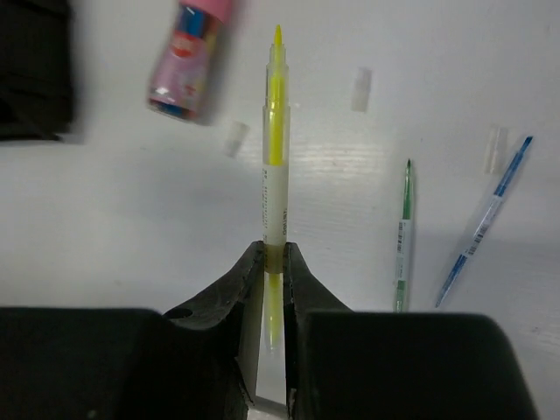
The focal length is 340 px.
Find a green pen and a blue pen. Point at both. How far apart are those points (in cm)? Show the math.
Green pen: at (405, 225), depth: about 26.8 cm
Blue pen: at (496, 200), depth: about 24.1 cm
Offset across the image: about 5.9 cm
Depth offset = 26.8 - 24.1 = 2.7 cm
Straight-line distance = sqrt(offset across the image^2 + depth offset^2) = sqrt(5.9^2 + 2.7^2) = 6.5 cm
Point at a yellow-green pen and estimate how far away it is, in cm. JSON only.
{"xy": [275, 109], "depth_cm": 11.6}
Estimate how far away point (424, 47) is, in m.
0.255
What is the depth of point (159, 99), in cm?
29.9
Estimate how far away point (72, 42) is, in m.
0.397
